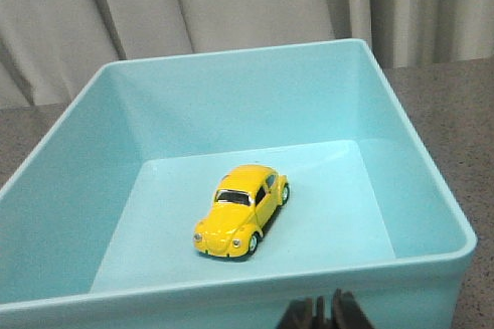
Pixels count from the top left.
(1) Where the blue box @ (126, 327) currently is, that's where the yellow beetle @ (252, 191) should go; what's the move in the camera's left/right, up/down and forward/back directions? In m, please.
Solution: 0.031 meters left, 0.066 meters down, 0.159 meters back.
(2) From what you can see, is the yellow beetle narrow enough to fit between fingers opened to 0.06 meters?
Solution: Yes.
